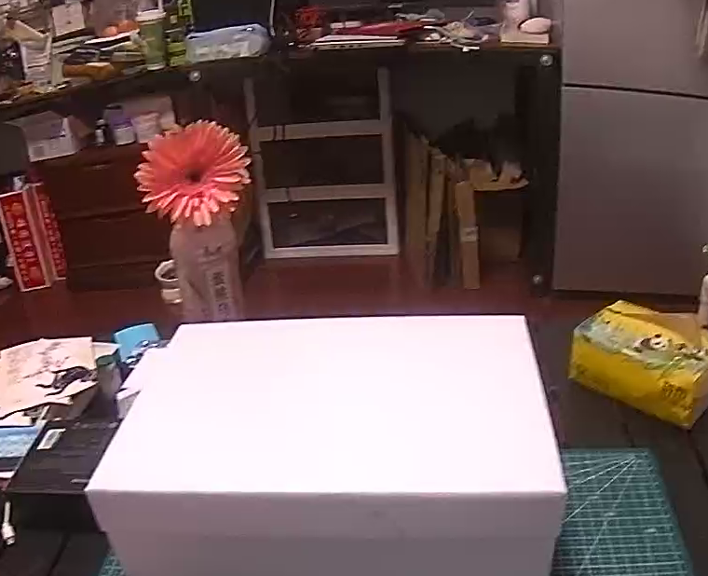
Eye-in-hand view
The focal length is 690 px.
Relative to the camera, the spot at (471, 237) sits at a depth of 195.0cm.
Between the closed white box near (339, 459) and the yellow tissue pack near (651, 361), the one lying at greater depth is the yellow tissue pack.
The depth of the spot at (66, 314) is 214.5cm.
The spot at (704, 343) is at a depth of 59.7cm.
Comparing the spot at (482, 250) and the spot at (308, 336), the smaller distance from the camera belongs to the spot at (308, 336).
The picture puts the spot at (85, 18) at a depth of 211.8cm.
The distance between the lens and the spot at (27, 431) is 60.5cm.
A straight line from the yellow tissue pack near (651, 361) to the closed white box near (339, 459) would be 34.3cm long.
